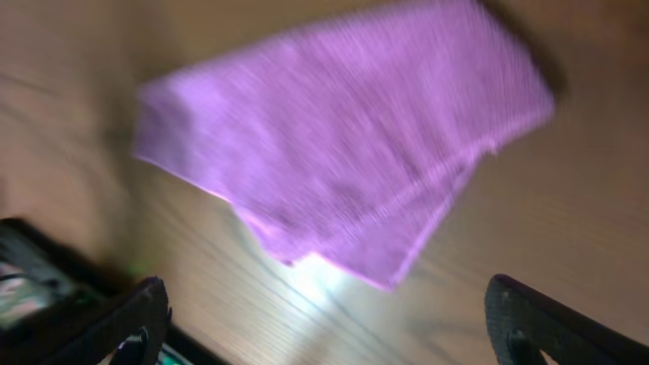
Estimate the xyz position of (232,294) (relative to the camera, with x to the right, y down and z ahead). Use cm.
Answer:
(-8.9, 11.4, 33.0)

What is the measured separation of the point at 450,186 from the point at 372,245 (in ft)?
0.249

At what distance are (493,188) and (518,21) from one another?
0.103 meters

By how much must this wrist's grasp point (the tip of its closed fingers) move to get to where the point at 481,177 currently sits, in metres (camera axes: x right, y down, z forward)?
(0.107, -0.037, 0.126)

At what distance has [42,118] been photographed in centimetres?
39.5

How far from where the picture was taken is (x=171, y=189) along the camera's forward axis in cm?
33.4

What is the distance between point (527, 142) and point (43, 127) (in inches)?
20.11

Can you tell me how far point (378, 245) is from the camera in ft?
0.849

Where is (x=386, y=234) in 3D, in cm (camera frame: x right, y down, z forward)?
(5.0, 4.1, 25.4)

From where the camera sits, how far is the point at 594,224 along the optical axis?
0.201 m

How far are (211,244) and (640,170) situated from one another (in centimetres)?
33.2

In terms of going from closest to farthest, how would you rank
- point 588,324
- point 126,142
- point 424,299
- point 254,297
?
point 588,324, point 424,299, point 254,297, point 126,142

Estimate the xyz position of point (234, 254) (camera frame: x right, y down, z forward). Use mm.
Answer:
(-84, 72, 319)

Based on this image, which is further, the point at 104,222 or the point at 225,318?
the point at 104,222

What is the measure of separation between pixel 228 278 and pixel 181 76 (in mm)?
198

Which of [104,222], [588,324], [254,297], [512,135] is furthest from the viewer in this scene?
[104,222]

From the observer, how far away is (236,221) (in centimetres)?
30.9

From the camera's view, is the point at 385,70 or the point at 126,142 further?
the point at 126,142

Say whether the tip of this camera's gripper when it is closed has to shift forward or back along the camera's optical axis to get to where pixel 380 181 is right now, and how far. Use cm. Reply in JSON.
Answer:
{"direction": "forward", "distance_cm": 15.3}

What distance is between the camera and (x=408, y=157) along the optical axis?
0.776 ft

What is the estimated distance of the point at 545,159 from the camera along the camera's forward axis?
204mm

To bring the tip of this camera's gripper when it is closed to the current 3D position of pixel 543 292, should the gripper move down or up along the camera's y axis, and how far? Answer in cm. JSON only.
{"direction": "down", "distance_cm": 4.0}

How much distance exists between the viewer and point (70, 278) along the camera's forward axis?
0.396 metres

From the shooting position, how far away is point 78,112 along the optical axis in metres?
0.367

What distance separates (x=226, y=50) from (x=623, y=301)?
33.3 centimetres

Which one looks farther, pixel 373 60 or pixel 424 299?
pixel 424 299

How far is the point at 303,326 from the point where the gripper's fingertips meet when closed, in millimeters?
232
